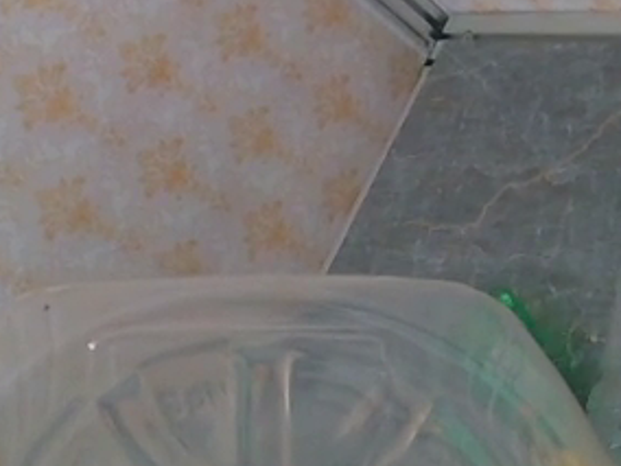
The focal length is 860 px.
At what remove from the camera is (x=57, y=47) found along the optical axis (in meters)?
0.681

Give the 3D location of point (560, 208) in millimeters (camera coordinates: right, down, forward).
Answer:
(178, -18, 614)

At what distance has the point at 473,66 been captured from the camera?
755mm

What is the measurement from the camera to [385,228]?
0.745 m

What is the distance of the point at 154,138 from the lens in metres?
0.742

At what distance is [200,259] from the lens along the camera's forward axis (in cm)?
79.1

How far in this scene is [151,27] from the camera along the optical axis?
720mm

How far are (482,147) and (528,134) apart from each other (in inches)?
1.72

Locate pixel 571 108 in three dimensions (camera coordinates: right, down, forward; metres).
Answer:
(0.197, -0.095, 0.648)

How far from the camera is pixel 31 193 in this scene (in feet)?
2.277

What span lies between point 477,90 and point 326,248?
0.748ft

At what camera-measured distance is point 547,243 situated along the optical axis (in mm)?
609

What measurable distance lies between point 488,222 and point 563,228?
0.069 meters

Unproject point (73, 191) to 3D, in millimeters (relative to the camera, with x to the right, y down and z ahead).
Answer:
(-200, -35, 714)

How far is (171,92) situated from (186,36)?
0.169 feet

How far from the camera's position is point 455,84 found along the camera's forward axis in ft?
2.492
